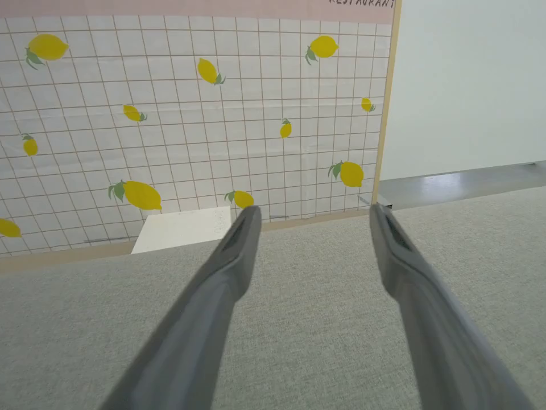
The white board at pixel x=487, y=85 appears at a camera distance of 975 mm.
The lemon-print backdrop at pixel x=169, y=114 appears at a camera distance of 683 mm.
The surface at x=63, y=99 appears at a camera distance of 632 mm.
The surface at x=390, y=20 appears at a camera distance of 652 mm.
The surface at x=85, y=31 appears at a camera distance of 577 mm.
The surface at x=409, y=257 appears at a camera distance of 79 mm.
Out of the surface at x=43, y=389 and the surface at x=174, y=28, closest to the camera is the surface at x=43, y=389.
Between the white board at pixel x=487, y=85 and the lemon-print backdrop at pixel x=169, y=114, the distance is 1160 mm.
